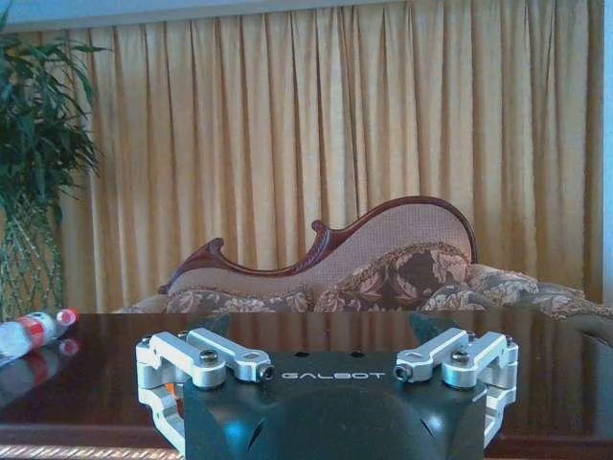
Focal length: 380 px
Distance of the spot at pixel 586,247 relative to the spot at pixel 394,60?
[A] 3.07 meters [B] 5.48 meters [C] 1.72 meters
C
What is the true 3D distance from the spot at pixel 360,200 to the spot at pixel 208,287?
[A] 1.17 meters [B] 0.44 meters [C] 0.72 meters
A
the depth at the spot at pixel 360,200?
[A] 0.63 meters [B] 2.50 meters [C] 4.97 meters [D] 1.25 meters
B
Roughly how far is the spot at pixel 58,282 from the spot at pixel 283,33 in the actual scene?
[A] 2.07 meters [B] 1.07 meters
A
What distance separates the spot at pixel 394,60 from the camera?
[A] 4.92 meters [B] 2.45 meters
B
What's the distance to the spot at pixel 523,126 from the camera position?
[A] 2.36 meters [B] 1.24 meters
A
